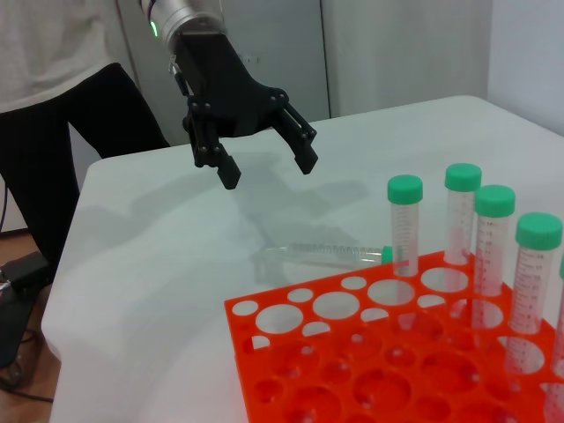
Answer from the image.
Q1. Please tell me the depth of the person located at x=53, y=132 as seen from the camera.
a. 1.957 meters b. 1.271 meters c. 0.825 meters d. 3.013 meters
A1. b

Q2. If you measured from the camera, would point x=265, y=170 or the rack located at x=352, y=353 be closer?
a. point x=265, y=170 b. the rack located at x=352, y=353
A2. b

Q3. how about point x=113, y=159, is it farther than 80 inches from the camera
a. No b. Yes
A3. a

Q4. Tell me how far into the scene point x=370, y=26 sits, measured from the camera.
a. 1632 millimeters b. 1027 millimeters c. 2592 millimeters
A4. a

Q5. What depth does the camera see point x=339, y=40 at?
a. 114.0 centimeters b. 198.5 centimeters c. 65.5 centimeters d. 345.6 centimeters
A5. b

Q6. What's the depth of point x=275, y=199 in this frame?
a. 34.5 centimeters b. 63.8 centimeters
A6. b

